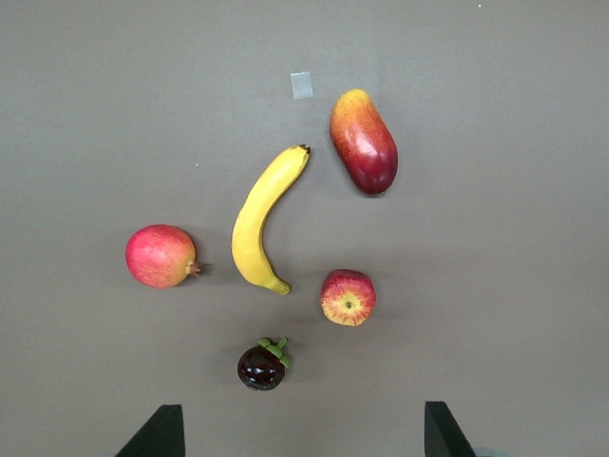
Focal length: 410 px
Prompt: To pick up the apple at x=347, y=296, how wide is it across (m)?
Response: 0.065 m

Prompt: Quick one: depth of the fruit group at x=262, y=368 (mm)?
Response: 519 mm

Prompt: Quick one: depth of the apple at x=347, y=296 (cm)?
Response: 48.8 cm

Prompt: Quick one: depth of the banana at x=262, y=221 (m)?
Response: 0.503 m

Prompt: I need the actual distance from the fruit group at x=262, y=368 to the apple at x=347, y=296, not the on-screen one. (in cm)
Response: 14.7 cm

